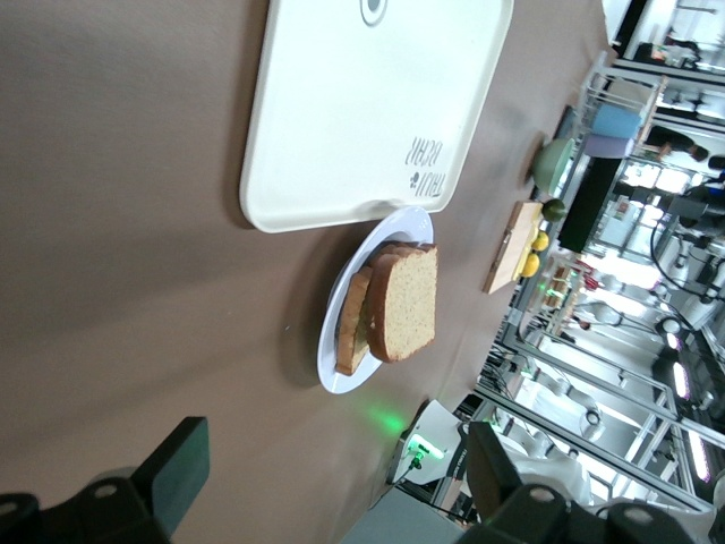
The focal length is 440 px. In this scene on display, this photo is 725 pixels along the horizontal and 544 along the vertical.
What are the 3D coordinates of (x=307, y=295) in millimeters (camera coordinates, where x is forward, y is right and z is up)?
(403, -54, -17)

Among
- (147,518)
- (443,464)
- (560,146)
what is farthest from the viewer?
(443,464)

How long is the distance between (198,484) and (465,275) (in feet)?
2.542

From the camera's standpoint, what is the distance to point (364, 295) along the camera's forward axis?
0.398 meters

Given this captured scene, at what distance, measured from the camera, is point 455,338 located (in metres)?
1.033

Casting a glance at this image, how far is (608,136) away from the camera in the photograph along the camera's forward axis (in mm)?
1171

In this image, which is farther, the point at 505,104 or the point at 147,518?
the point at 505,104

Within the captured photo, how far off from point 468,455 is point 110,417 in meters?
0.227

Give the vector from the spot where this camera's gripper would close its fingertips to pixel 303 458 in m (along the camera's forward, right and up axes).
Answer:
(0.376, -0.067, -0.161)

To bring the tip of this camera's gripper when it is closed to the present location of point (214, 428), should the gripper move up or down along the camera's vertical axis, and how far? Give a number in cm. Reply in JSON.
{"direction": "down", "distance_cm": 6.3}

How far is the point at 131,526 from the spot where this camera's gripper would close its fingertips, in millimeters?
85

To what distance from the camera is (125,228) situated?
22.7 cm

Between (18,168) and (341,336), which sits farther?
(341,336)

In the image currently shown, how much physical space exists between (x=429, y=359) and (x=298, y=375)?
49.5 cm

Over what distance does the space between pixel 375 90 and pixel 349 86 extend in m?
0.038

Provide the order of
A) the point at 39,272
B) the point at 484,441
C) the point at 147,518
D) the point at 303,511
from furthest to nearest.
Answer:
the point at 303,511 > the point at 39,272 > the point at 484,441 > the point at 147,518

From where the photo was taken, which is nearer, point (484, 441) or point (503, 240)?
point (484, 441)

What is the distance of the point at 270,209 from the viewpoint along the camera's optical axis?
31.2 centimetres

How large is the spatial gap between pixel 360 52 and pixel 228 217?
0.161 meters

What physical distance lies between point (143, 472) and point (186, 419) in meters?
0.028

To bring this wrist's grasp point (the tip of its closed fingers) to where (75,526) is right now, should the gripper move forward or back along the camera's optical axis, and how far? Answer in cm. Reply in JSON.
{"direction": "back", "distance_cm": 6.6}

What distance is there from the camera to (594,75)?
1.125 metres

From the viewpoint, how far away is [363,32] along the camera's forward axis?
32.1 centimetres

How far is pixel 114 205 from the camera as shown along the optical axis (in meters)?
0.218

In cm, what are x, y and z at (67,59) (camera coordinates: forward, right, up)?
(17.8, -12.2, 8.9)

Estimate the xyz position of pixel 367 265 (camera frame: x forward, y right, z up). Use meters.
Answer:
(0.427, 0.001, 0.011)

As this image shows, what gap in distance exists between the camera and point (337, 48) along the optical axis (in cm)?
30.5
